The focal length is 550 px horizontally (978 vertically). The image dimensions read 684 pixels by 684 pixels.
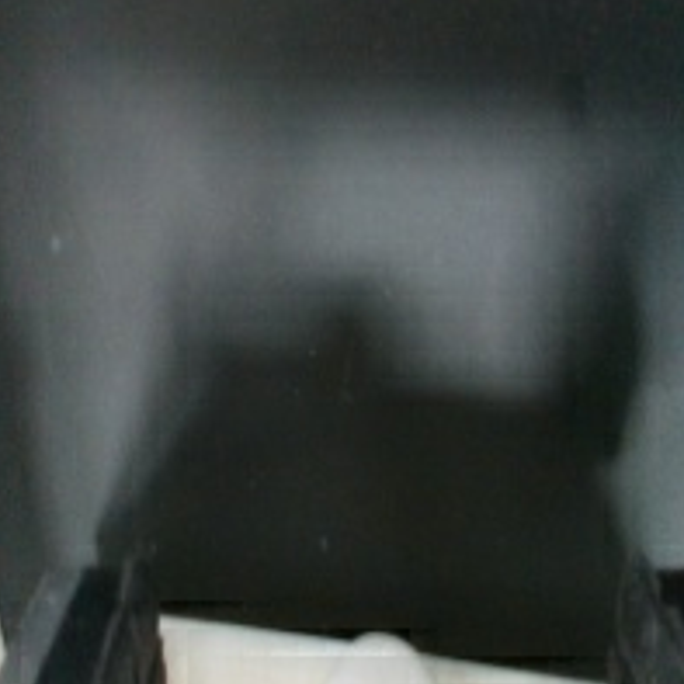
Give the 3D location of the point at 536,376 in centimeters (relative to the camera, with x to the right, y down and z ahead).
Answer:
(3.2, 0.3, 8.9)

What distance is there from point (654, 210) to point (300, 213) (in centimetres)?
5.3

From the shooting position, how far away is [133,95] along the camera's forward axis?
0.265 ft

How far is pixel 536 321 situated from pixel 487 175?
0.02 metres

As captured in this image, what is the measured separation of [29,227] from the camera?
88 mm

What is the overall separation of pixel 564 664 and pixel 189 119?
0.288ft

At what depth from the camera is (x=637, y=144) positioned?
7.8 cm

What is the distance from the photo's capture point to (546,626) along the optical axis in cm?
10.4

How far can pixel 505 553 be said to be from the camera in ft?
0.33

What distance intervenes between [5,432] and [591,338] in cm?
10.0

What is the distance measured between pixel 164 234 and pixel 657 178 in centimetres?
7.4

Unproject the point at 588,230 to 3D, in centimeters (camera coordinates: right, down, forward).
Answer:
(3.7, -0.9, 8.2)

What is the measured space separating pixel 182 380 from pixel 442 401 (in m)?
0.04

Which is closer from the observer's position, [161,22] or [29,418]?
[161,22]

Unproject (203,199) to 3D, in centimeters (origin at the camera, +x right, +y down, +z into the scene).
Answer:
(-2.1, -1.2, 8.4)

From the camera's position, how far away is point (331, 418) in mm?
94

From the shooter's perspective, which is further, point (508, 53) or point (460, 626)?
point (460, 626)

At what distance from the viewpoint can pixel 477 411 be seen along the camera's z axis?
0.09 m

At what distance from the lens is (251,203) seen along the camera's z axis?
0.276ft

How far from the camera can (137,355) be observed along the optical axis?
9.3 centimetres
